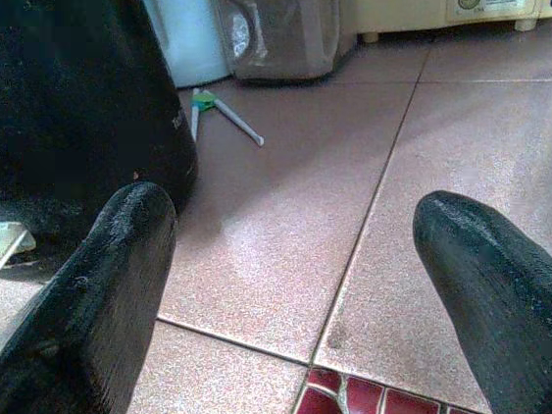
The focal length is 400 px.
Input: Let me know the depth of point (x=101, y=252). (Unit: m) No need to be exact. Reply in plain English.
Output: The distance from the camera to point (x=101, y=252) is 0.07 m.
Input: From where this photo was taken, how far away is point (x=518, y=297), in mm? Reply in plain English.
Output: In camera coordinates, point (x=518, y=297) has a depth of 64 mm.
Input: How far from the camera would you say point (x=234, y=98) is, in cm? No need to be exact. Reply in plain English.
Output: Along the camera's viewing axis, point (x=234, y=98) is 39 cm out.
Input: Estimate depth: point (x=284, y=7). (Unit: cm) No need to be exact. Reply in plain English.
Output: In this image, the depth of point (x=284, y=7) is roughly 34 cm.
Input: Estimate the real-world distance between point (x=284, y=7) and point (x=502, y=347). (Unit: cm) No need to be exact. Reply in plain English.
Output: Straight-line distance, point (x=284, y=7) to point (x=502, y=347): 34 cm.
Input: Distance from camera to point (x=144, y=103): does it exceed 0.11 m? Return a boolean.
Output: true
